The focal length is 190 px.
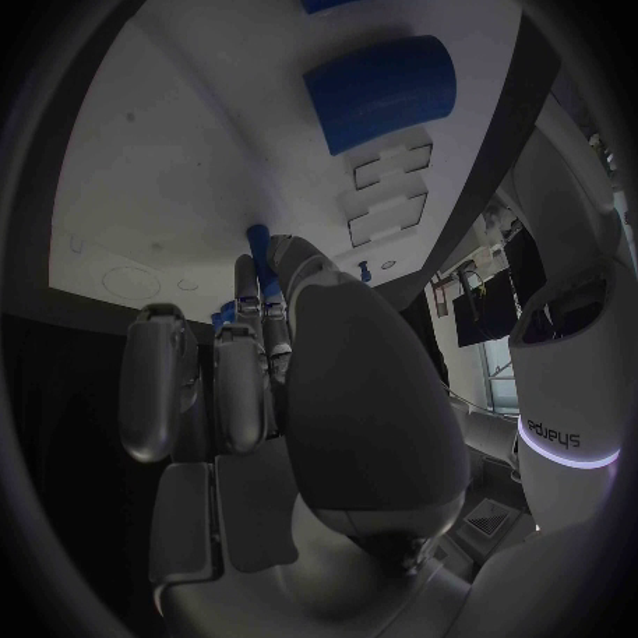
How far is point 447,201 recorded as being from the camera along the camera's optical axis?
6.49 inches

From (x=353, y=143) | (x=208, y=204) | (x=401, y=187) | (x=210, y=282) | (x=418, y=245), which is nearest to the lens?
(x=353, y=143)

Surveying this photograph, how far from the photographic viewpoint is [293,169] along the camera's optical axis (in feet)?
0.344

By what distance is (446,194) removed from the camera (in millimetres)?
155

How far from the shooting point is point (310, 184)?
4.68 inches

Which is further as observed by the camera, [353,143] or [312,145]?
[312,145]

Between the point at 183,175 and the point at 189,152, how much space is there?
0.012 m

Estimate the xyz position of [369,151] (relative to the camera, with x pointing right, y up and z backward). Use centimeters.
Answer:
(3.2, 8.4, -9.8)

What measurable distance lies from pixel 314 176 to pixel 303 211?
2.9 cm

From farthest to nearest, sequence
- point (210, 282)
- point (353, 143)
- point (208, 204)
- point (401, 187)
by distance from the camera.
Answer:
point (210, 282) → point (401, 187) → point (208, 204) → point (353, 143)

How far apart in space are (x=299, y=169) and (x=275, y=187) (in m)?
0.018

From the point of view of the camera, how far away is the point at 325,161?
0.105 m

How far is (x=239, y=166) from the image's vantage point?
0.260 feet

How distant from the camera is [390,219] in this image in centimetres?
14.5

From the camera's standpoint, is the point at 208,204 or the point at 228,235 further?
the point at 228,235

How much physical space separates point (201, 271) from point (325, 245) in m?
0.124

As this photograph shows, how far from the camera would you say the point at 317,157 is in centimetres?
10.1

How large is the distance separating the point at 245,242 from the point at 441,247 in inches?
11.93

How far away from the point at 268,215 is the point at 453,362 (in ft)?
11.812

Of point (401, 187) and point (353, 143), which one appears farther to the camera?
point (401, 187)

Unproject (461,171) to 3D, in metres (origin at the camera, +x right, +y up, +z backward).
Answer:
(0.134, 0.111, -0.126)

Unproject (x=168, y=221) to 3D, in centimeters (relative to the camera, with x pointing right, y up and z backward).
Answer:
(-9.1, 4.8, -8.5)

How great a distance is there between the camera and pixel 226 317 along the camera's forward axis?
0.244m
